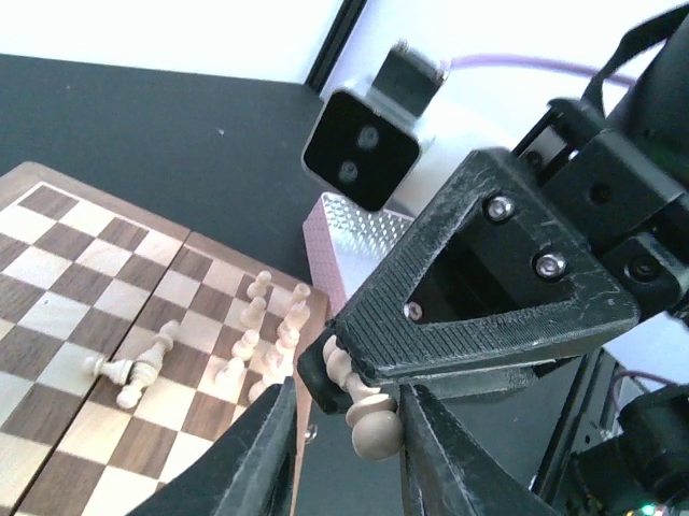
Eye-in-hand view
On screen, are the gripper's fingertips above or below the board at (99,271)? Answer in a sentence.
In the frame, the gripper's fingertips are below the board at (99,271).
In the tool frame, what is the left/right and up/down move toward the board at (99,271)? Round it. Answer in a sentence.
The in-plane displacement from the gripper axis to the board at (99,271) amounts to 19 cm left and 7 cm down.
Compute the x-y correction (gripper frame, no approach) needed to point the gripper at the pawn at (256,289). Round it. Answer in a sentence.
In the gripper frame, pointing the fingers straight at the pawn at (256,289) calls for a shift of 8 cm left and 11 cm down.
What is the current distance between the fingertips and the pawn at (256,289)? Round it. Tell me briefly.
28 cm in a straight line.
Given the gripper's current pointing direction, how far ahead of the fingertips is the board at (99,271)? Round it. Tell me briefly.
Looks like 20 cm.
